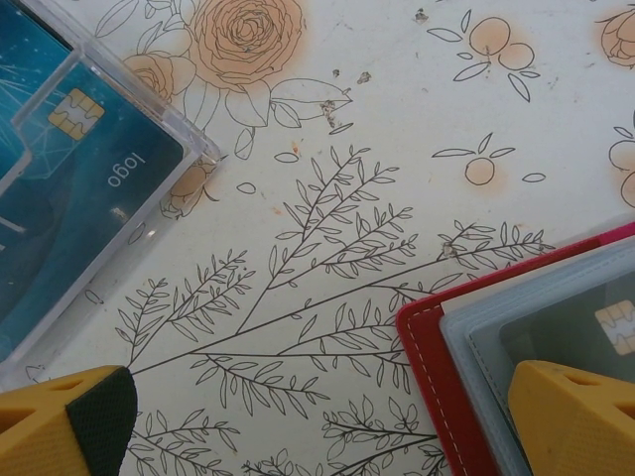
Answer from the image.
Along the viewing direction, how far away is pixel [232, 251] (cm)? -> 12.1 cm
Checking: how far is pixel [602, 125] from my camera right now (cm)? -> 10.9 cm
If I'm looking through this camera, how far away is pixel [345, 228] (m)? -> 0.116 m
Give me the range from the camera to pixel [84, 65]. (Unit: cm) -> 9.6 cm
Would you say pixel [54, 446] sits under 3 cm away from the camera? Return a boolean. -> false
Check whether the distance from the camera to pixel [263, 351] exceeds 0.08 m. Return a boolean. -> true
